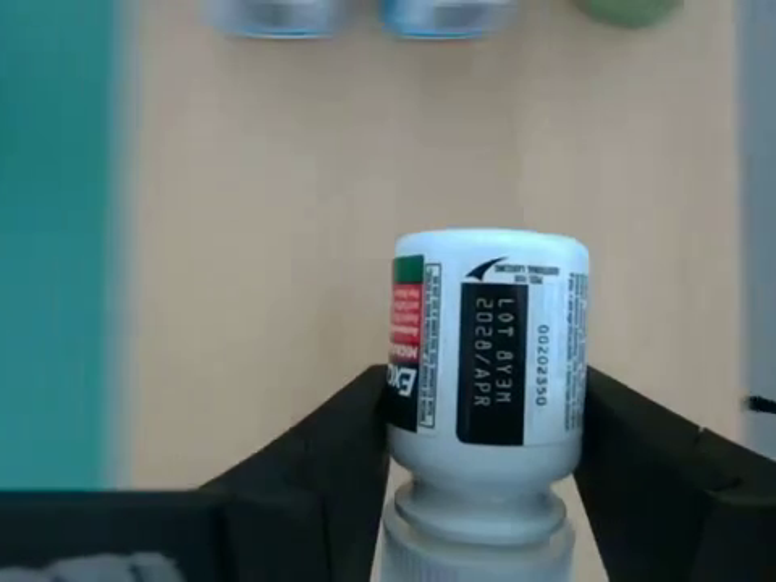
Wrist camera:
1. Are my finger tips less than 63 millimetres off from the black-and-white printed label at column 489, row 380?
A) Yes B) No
A
